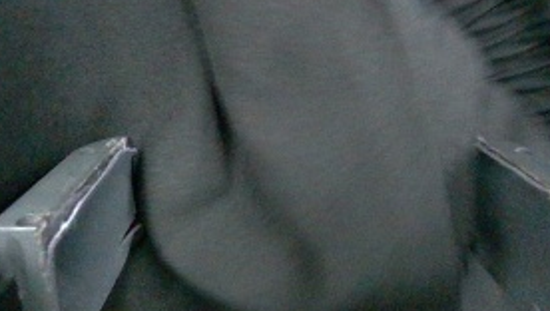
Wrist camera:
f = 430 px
Query: How far back from the lens is pixel 435,166?
A. 4.7 centimeters B. 9.1 centimeters
Result: B.
Query: depth from camera for pixel 369,228
A. 19.3 centimeters B. 9.1 centimeters
Result: B.
Query: Say the depth of pixel 28,156.
A. 9.4 centimeters B. 5.0 centimeters C. 33.2 centimeters D. 17.6 centimeters
Result: A.
Query: Give the depth of pixel 539,284 relative to the camera.
A. 5.1 centimeters B. 2.0 centimeters C. 3.2 centimeters D. 8.1 centimeters
Result: D.
Query: Using depth, how far is pixel 248,222 from pixel 539,284?
A. 10.5 centimeters B. 5.6 centimeters
Result: B.
Query: distance camera pixel 248,222
A. 3.5 centimeters B. 9.4 centimeters C. 15.4 centimeters D. 5.7 centimeters
Result: B.
Query: From the camera, how far is pixel 246,26?
A. 9.3 centimeters B. 4.6 centimeters
Result: A.
